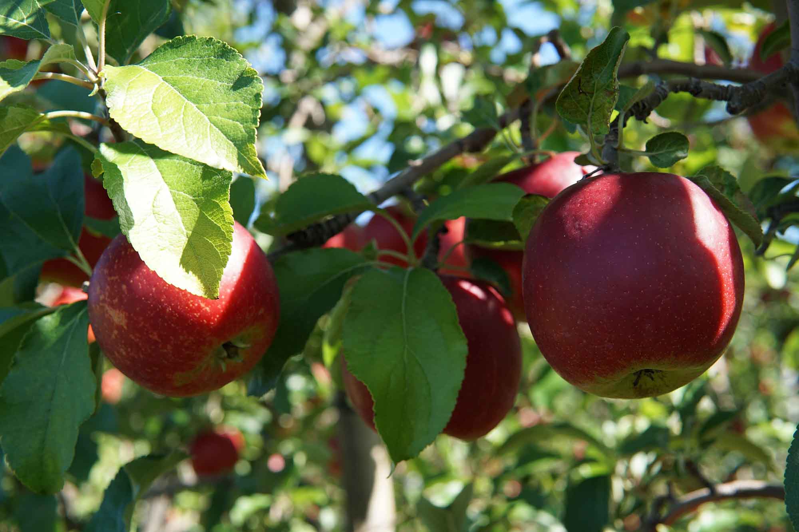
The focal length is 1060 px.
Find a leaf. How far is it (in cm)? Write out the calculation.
Location: (404, 354)
Edge pixels: (418, 452), (428, 208)
Size in pixels = sqrt((428 - 418)**2 + (452 - 208)**2) = 244 px
Physical size ~ 10.3 cm
Depth = focal length * physical size / size in pixels = 1060 * 10.3 / 244 = 44.7 cm
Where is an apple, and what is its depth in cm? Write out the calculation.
Location: (633, 283)
Edge pixels: (605, 395), (658, 173)
Size in pixels = sqrt((658 - 605)**2 + (395 - 173)**2) = 228 px
Physical size ~ 8.6 cm
Depth = focal length * physical size / size in pixels = 1060 * 8.6 / 228 = 40.0 cm
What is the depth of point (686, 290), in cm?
38.9
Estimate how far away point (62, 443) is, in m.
0.443
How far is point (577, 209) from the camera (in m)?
0.406
